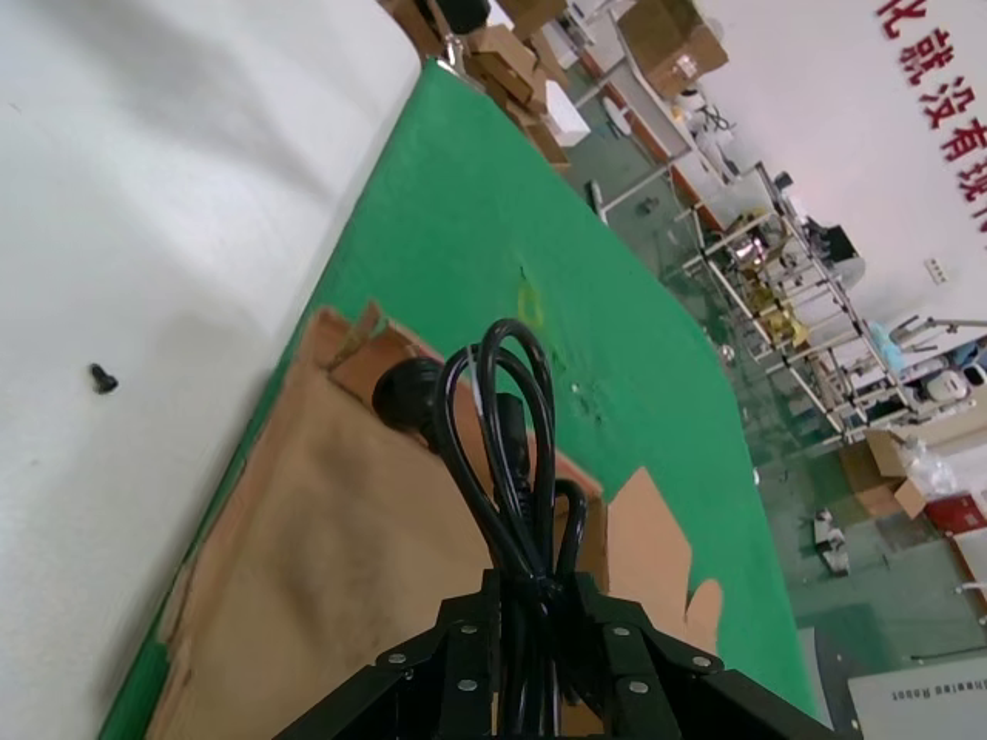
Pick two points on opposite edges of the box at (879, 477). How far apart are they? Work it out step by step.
Actual size ≈ 59.8 cm
Edge pixels: (861, 441), (897, 513)
Apparent size = sqrt((897 - 861)^2 + (513 - 441)^2) = 80 px
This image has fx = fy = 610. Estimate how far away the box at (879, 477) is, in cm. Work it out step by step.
Depth = focal length * actual size / apparent size = 610 * 59.8 / 80 = 456.0 cm
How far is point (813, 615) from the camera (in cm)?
291.3
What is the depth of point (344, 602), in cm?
26.8
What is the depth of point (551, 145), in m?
1.723
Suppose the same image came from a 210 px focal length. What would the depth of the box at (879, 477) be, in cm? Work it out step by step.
Depth = focal length * actual size / apparent size = 210 * 59.8 / 80 = 157.0 cm
